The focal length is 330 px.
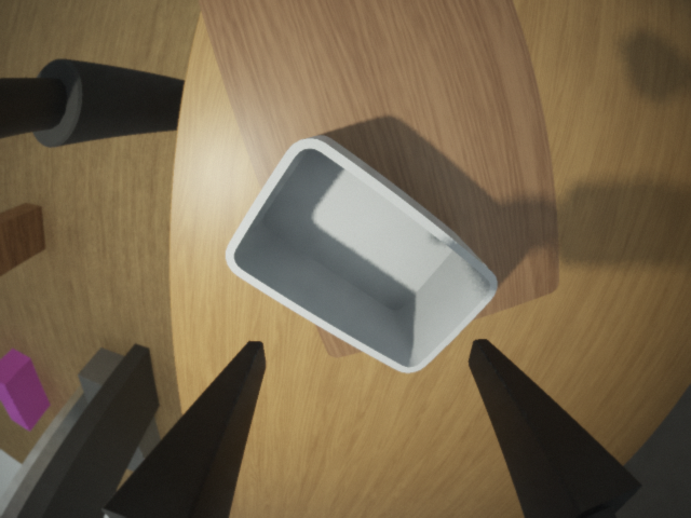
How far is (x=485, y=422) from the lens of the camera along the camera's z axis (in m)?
0.385

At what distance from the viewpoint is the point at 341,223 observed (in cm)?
27.6

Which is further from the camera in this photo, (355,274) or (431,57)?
(355,274)

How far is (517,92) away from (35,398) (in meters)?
2.997

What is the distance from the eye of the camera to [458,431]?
1.278 feet

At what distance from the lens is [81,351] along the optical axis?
1.462 metres

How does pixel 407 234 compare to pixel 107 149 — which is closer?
pixel 407 234

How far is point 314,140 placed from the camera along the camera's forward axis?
0.566 ft

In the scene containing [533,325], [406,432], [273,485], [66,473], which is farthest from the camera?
[66,473]

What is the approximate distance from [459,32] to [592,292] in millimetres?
310

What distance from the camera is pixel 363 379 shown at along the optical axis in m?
0.347

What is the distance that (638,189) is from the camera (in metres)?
0.262

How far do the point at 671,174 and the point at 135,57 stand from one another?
4.983 ft

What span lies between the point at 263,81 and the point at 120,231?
131.4 centimetres

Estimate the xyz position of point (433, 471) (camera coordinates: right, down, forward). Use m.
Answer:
(0.136, 0.328, 0.429)

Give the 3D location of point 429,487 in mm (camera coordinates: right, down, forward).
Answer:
(139, 380, 451)

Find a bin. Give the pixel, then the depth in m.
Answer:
[358, 257], 0.288 m

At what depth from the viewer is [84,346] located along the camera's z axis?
56.99 inches
